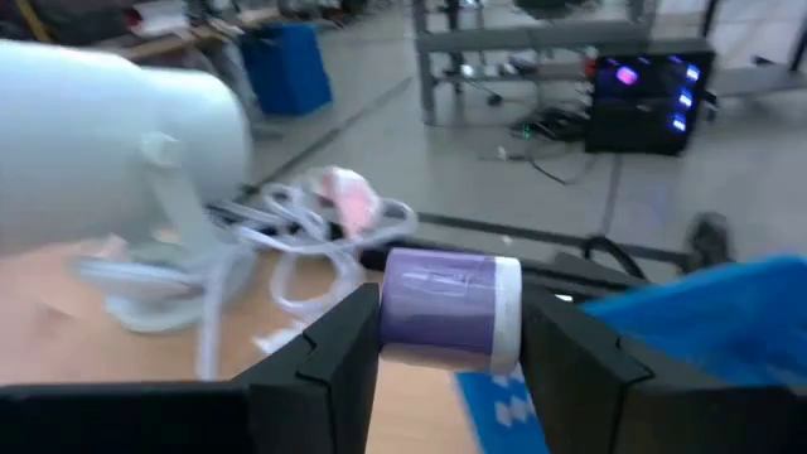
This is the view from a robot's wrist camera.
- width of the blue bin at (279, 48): 1.8 feet.
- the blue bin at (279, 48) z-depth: 9.3 feet.
